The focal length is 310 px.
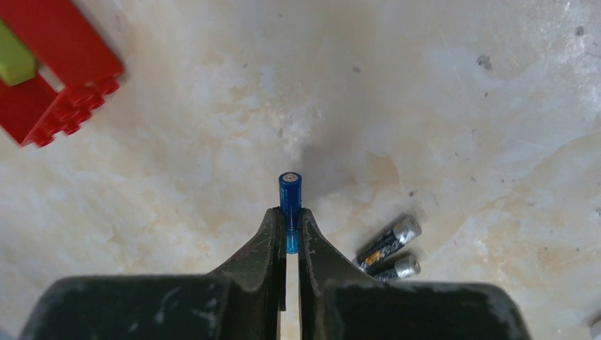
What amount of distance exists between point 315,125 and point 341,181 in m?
0.031

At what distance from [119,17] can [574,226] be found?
0.218 meters

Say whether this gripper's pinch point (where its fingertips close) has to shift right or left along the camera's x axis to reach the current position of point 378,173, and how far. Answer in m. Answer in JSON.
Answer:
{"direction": "right", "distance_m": 0.040}

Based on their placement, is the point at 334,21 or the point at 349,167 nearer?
the point at 334,21

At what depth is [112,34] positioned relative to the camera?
5.75 inches

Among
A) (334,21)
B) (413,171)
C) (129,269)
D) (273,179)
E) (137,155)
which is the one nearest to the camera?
(334,21)

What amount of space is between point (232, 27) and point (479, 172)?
0.388 ft

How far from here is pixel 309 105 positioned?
13.4 centimetres

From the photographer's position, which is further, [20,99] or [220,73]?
[20,99]

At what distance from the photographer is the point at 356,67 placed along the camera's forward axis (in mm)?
120

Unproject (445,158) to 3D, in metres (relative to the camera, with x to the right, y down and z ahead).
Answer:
(0.060, -0.006, 0.127)

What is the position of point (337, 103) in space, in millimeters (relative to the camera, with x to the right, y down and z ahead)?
(16, -29, 129)

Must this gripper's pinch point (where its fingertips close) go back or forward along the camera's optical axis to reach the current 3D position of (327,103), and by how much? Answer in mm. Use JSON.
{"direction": "back", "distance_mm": 18}

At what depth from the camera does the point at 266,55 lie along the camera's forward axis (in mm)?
128

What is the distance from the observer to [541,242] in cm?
13.2

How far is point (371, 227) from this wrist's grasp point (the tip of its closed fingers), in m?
0.042

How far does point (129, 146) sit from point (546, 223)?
0.708 feet

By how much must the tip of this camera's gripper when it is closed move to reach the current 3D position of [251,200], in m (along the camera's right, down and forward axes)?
(-0.023, -0.005, 0.024)

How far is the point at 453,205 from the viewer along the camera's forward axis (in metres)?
0.136

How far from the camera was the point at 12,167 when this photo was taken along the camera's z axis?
0.234 m

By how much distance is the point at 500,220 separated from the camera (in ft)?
0.437

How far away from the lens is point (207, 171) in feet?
0.566

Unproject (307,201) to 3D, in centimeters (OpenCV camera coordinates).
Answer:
(0.3, 1.5, 16.1)

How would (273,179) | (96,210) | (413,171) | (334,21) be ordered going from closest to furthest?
(334,21) < (413,171) < (273,179) < (96,210)

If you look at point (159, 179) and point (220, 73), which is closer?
point (220, 73)

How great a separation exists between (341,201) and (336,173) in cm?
1.7

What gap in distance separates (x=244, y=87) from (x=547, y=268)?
16.1cm
